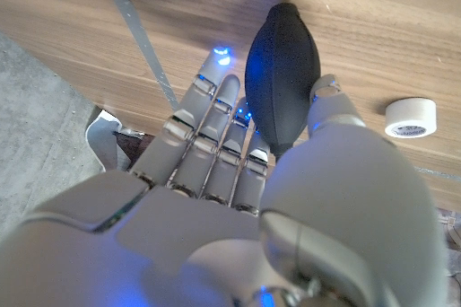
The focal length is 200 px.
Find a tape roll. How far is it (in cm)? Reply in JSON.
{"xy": [411, 113], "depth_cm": 19.5}
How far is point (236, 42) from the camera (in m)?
0.190
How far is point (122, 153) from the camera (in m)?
0.609
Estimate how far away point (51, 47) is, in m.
0.281
